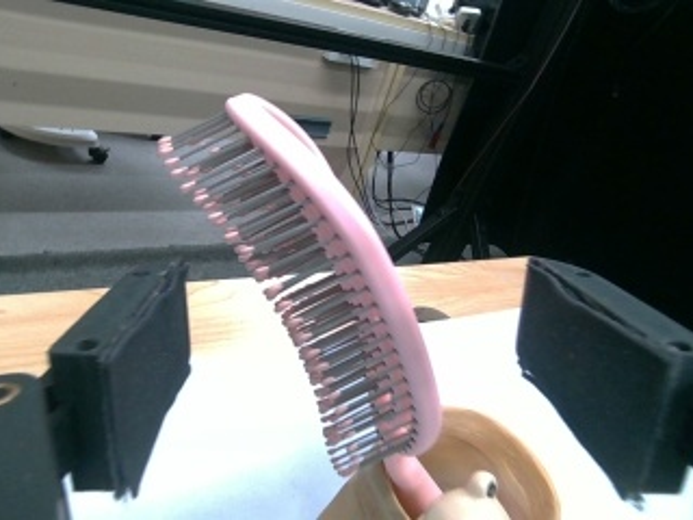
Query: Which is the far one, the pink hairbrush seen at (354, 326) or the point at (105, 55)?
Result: the point at (105, 55)
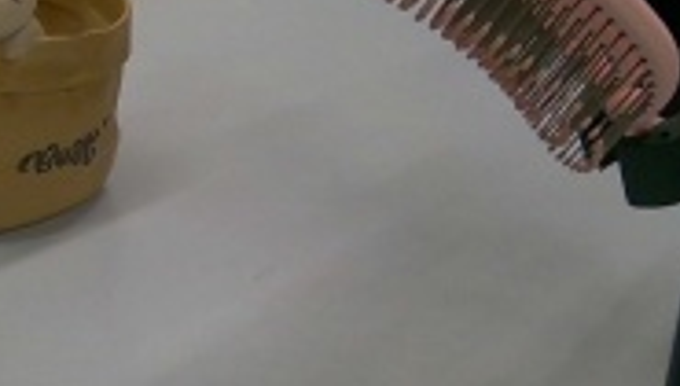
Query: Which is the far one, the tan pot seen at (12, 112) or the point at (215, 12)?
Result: the point at (215, 12)
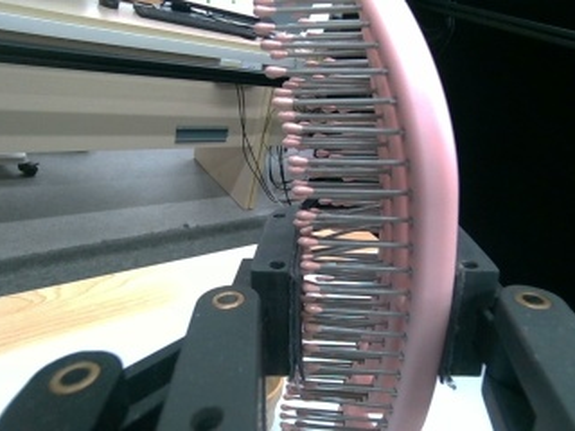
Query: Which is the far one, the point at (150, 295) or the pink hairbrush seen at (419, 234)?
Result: the point at (150, 295)
